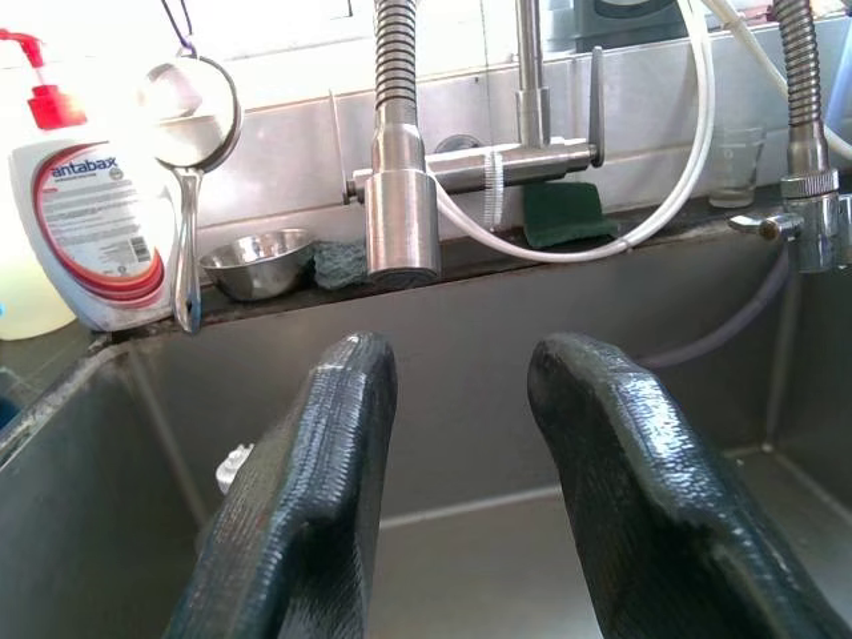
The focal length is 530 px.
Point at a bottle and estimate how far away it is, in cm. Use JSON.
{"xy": [93, 199], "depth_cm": 34.4}
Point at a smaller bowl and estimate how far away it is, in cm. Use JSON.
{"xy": [258, 266], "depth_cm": 37.9}
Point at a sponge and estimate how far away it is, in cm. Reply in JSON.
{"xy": [563, 212], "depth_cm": 42.3}
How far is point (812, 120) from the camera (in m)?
0.263
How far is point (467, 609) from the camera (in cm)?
40.2
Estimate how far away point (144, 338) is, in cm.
37.8
